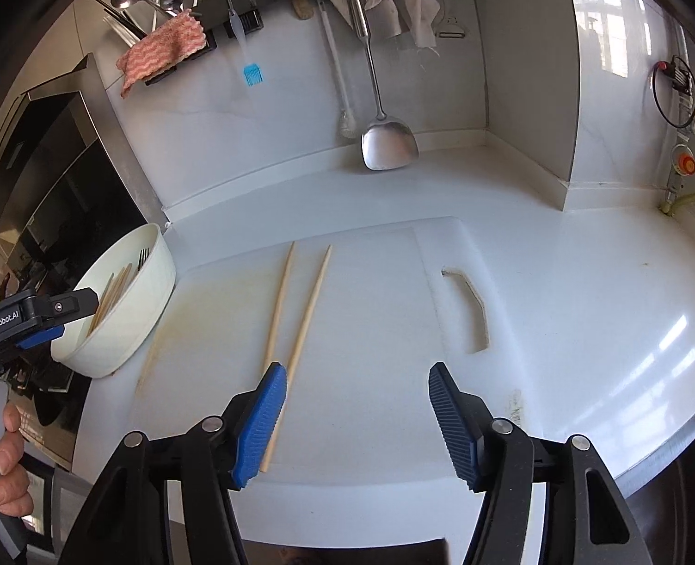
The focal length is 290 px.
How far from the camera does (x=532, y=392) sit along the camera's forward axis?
16.6 cm

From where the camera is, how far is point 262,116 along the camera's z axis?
0.462m

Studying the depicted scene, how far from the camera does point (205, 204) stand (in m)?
0.567

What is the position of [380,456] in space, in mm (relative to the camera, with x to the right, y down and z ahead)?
(21, 114, 162)

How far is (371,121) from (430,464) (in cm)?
48.5

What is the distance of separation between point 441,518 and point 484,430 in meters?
0.118

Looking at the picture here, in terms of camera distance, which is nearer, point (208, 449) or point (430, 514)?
point (208, 449)

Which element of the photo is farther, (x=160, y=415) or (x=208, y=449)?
(x=160, y=415)

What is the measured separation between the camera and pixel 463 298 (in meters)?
0.238

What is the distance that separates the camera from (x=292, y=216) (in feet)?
1.389

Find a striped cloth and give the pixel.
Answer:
(162, 53)

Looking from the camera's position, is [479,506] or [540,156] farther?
[540,156]

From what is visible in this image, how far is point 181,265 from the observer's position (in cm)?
41.6

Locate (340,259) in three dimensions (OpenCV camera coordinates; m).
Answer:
(-0.008, -0.025, 0.308)

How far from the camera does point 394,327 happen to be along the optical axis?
0.232 meters

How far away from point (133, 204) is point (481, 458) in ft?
2.216

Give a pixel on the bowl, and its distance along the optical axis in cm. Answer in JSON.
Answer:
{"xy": [139, 312], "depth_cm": 29.2}

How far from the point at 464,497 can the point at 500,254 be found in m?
0.239

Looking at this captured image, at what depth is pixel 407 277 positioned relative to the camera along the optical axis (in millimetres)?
268

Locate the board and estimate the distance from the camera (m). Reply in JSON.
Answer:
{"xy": [379, 312], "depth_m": 0.246}
